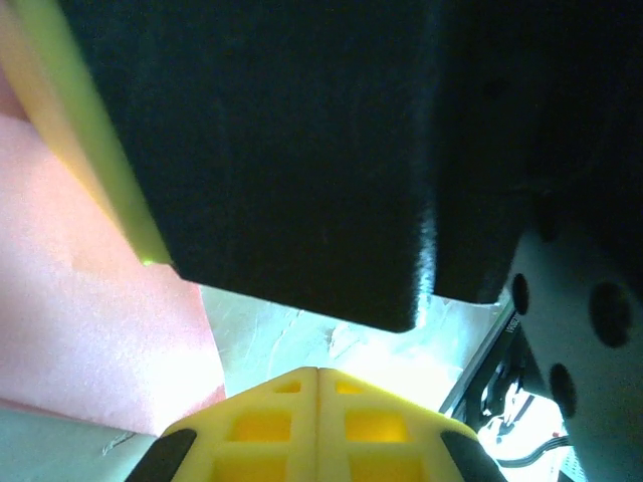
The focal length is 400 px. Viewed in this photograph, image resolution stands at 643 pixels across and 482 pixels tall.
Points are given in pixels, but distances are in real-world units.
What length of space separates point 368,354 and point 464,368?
0.442 feet

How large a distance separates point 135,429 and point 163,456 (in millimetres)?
38

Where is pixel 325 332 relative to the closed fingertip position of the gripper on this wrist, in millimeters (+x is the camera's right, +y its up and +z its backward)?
(3, 3, -45)

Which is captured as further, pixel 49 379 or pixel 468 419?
pixel 468 419

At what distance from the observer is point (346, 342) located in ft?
0.49

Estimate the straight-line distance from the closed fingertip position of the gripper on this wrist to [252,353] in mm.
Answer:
27

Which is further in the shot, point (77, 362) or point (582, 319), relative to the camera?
point (77, 362)

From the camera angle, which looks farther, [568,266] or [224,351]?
[224,351]

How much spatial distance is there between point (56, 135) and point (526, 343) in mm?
355

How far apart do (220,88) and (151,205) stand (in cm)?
1.7

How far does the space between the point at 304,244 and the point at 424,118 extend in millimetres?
20

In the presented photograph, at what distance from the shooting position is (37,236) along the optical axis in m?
0.07

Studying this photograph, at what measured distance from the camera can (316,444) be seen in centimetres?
6.1

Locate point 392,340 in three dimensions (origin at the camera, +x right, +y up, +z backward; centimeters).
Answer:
(3.5, -4.4, -17.8)

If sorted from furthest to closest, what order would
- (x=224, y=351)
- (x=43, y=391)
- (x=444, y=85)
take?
(x=224, y=351), (x=43, y=391), (x=444, y=85)

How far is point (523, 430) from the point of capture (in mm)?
434

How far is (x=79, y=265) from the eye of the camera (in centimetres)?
7.5

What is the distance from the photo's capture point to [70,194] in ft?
0.24

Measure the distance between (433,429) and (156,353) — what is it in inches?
2.43

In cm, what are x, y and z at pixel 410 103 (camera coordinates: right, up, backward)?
(0.8, 1.2, -3.4)

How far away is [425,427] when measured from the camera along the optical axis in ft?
0.21

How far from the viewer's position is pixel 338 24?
0.101 ft

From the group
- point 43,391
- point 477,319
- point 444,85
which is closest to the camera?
point 444,85

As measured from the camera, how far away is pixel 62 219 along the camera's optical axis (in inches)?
2.82

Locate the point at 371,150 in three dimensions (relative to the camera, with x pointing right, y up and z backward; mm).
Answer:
(5, 9, -38)

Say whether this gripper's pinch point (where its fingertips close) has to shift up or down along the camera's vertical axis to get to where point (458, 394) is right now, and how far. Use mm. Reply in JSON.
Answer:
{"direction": "down", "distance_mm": 67}

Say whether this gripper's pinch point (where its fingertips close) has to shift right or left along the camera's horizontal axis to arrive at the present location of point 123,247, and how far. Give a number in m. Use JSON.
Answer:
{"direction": "left", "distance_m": 0.040}
